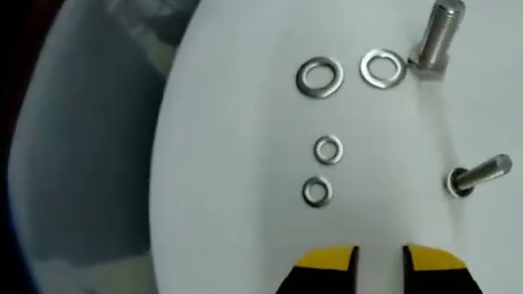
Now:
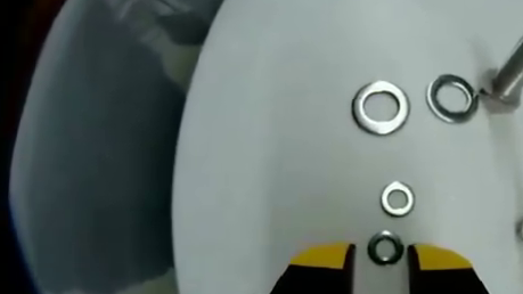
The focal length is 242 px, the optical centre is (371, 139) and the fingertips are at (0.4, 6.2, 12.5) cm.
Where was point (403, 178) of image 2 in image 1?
[335, 133]
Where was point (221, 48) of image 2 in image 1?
[200, 36]
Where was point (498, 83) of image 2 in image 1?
[423, 53]
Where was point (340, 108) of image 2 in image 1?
[287, 79]
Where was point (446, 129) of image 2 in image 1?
[376, 94]
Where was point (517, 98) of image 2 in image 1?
[443, 65]
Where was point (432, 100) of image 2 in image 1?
[365, 71]
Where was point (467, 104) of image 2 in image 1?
[397, 73]
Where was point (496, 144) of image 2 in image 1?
[423, 106]
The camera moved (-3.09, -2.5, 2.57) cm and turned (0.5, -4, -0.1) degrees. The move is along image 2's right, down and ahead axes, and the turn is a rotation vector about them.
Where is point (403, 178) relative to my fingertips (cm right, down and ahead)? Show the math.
Same point in image 1: (335, 133)
Lens distortion: small
Corrected for the turn = (335, 133) rotated by (-0.5, 4, 0.1) degrees = (352, 135)
Disparity in x = 352 - 403 = -51 px
Pixels from centre = 352 - 371 = -19 px
Depth = (focal length * move right - pixels from centre * move ahead) / disparity = (242 * (-3.09) - (-19) * 2.57) / (-51) = (-747.78 - (-48.83)) / (-51) = -698.95 / (-51) = 13.7 cm
Right of the camera = (x - centre x) * depth / focal length = (403 - 371) * 13.7 / 242 = 1.8 cm
Down from the camera = (y - centre y) * depth / focal length = (178 - 139) * 13.7 / 242 = 2.2 cm
From the fingertips = (right, down, depth) - fingertips = (1.8, 2.2, 13.7) - (0.4, 6.2, 12.5) = (1.4, -4.0, 1.2) cm
Is that point where the fingertips would close? no
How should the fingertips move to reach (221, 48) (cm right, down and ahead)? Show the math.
Same point in image 1: (200, 36)
Lens distortion: too large to triangulate
Estimated depth ~ 17.3 cm
Right of the camera ~ -13.3 cm
Down from the camera ~ -8.1 cm
From the fingertips = (right, down, depth) - fingertips = (-13.3, -8.1, 17.3) - (0.4, 6.2, 12.5) = (-13.7, -14.3, 4.8) cm
Is that point where the fingertips would close? no
